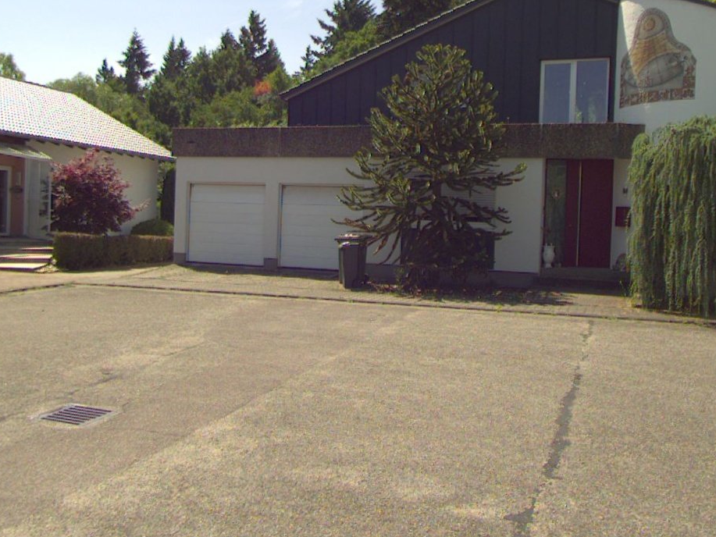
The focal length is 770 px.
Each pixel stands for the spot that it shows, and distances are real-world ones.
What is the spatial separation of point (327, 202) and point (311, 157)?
1.18 m

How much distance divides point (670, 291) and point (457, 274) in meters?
4.10

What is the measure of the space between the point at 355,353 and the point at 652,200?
24.5ft

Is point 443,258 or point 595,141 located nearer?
point 443,258

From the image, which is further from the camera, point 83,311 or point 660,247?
point 660,247

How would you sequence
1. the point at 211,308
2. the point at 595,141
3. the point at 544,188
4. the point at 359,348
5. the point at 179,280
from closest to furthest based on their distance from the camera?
the point at 359,348, the point at 211,308, the point at 179,280, the point at 595,141, the point at 544,188

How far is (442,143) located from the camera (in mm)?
17935

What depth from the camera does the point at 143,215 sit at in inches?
1086

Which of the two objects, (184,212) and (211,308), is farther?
(184,212)

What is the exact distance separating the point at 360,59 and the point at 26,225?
1144 centimetres

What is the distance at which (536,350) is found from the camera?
8.85 meters

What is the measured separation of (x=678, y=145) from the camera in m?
12.7

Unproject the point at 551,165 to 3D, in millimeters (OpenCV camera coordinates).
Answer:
(4563, -2362, 18606)

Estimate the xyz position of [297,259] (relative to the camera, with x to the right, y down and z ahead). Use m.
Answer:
(-1.58, -0.22, 19.77)

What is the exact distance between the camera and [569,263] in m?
17.9

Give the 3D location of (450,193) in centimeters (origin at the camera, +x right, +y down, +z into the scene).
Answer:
(210, -168, 1790)

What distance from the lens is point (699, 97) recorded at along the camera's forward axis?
16762 mm

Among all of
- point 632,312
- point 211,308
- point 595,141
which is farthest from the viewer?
point 595,141

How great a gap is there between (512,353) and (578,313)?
4337mm

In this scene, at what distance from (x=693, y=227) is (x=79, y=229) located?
1442 cm

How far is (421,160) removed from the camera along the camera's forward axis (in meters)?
18.6

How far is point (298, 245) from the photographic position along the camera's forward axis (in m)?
19.8

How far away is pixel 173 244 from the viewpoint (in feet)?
68.1
